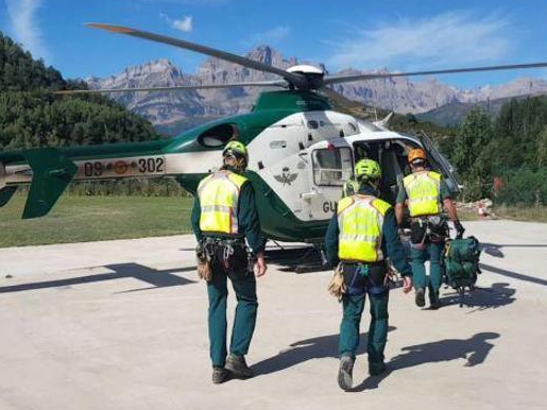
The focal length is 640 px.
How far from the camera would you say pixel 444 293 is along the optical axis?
972 cm

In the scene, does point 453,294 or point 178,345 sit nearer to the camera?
point 178,345

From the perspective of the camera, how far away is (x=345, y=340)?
18.1ft

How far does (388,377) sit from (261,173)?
5.99 metres

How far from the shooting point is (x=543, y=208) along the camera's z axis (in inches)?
1049

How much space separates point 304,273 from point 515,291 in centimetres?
353

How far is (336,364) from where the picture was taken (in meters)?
6.19

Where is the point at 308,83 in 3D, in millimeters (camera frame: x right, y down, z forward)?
(640, -2226, 11791)

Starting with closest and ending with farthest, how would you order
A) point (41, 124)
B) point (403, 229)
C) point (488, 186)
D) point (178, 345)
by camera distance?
point (178, 345)
point (403, 229)
point (488, 186)
point (41, 124)

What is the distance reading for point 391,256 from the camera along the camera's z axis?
555 centimetres

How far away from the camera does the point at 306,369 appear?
606cm

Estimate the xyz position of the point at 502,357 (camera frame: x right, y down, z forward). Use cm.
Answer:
(225, 150, 640)

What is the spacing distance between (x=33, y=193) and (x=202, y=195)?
17.0 feet

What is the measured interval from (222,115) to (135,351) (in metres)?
8.23

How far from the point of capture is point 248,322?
5893mm

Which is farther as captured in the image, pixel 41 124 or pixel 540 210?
pixel 41 124

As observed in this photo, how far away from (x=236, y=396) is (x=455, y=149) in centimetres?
3345

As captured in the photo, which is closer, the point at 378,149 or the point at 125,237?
the point at 378,149

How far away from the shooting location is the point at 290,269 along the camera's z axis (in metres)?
12.0

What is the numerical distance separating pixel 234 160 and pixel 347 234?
1.28 meters

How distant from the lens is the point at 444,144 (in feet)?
161

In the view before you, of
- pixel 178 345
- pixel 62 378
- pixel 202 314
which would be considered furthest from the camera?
pixel 202 314

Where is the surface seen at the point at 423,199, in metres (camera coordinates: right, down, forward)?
(1.99, -0.08, 8.62)
